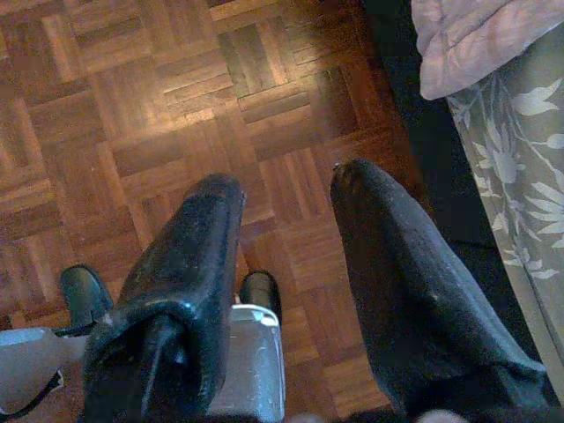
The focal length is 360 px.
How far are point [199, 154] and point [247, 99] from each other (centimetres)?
14.1 cm

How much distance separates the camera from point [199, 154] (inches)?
26.7 in

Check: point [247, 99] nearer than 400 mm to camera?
no

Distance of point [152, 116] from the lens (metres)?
0.674 m

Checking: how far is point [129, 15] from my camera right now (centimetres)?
67.3 cm

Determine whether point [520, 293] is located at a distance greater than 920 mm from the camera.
no

